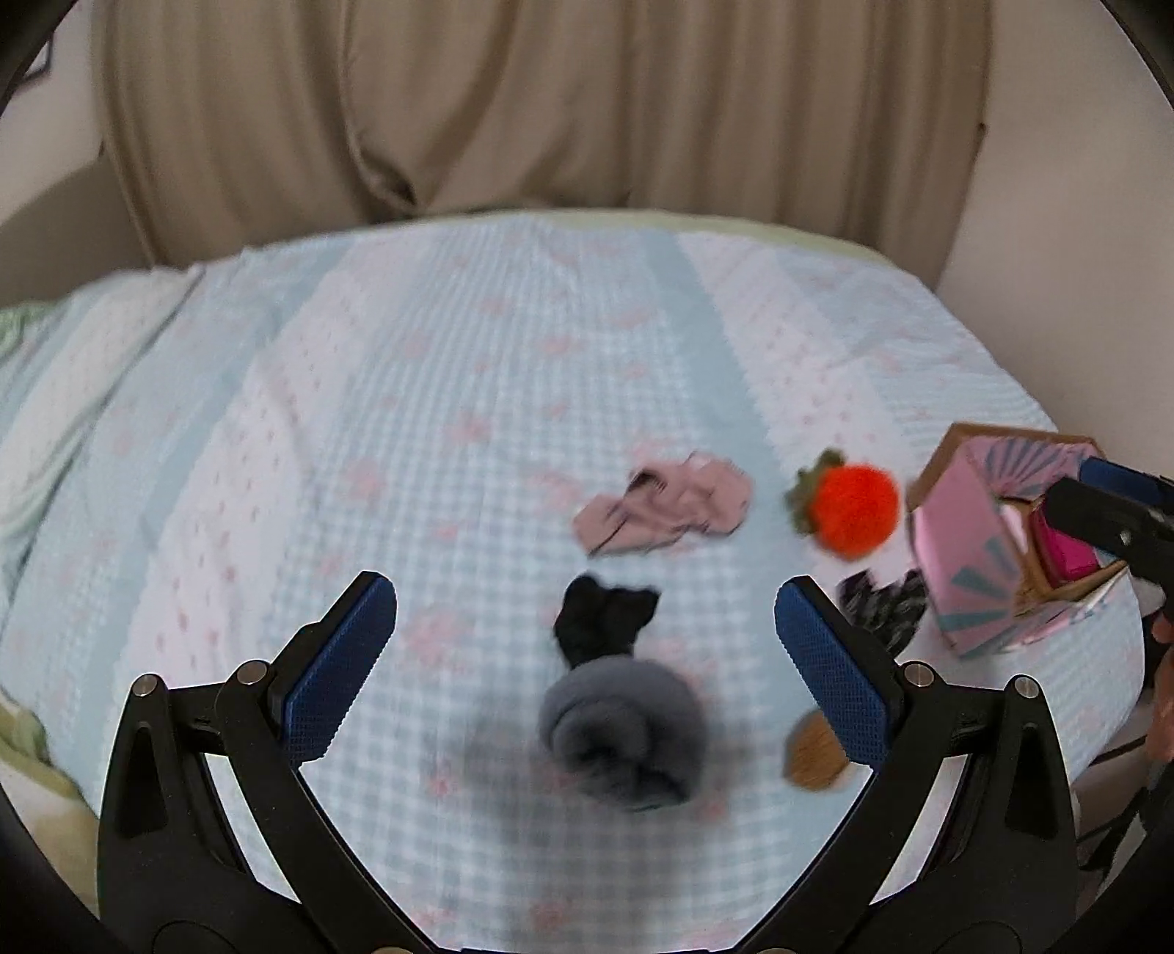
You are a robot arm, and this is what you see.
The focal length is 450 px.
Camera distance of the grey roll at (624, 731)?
The depth is 17.6 cm.
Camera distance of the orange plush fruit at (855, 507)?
The depth is 29.4 cm.
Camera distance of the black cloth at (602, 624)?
The depth is 25.9 cm.
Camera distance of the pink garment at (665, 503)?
The depth is 32.2 cm.
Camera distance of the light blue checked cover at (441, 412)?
The depth is 41.1 cm.
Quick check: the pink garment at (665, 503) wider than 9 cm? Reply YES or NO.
NO
